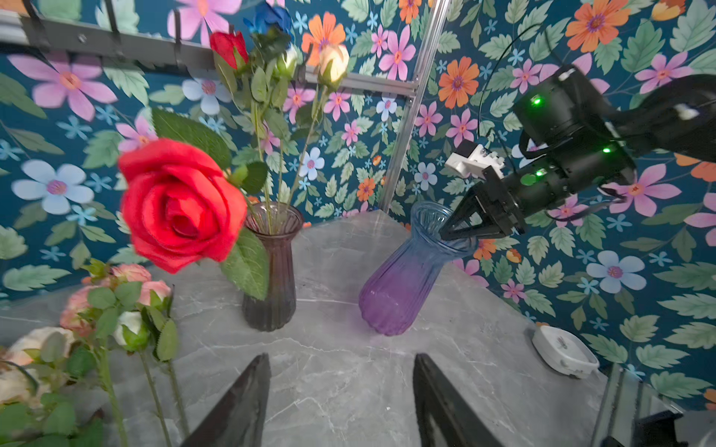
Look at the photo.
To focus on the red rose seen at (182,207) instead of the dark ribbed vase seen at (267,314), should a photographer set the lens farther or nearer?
nearer

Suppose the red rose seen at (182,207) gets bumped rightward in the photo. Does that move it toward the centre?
yes

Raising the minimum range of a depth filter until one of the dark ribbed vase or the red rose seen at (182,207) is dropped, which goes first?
the red rose

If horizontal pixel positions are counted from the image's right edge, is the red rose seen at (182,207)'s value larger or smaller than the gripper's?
larger

